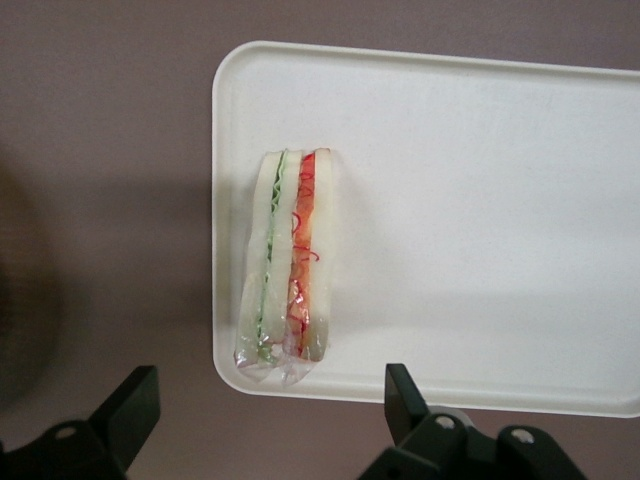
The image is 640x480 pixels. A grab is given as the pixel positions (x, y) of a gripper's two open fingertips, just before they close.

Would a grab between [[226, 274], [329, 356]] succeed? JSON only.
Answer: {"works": true}

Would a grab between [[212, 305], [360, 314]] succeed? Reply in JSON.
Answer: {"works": true}

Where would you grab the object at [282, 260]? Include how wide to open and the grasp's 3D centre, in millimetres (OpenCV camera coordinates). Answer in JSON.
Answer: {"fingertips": [[225, 294], [348, 298]], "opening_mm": 74, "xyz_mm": [-21, 31, 232]}

